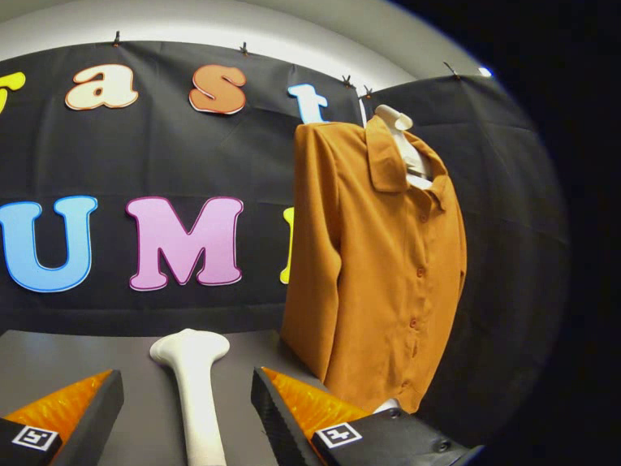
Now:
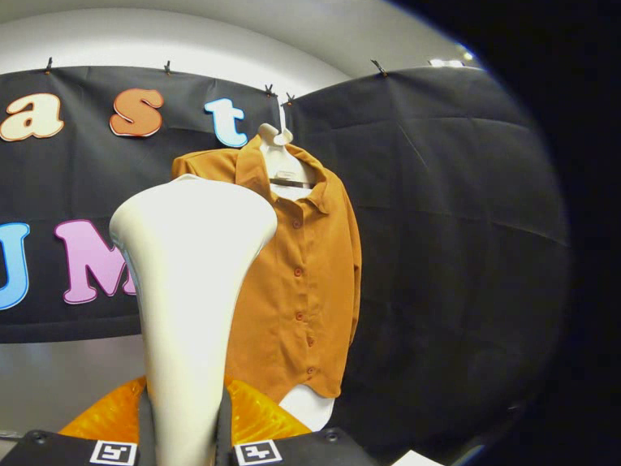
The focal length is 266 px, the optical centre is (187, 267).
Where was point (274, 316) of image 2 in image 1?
[393, 321]
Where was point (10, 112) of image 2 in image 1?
[77, 81]
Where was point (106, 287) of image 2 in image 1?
[179, 275]
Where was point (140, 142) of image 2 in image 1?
[222, 120]
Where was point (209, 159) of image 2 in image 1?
[338, 131]
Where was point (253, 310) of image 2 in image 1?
[376, 313]
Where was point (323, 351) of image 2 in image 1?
[420, 363]
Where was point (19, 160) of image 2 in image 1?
[87, 130]
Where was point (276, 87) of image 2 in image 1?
[353, 78]
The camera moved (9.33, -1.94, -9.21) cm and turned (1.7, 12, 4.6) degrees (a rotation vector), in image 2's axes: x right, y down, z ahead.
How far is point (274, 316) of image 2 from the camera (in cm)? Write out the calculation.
Same point in image 1: (393, 321)
Lens distortion: too large to triangulate
Depth ~ 45.9 cm
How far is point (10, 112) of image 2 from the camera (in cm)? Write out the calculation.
Same point in image 1: (77, 81)
Lens distortion: too large to triangulate
Depth ~ 62.4 cm
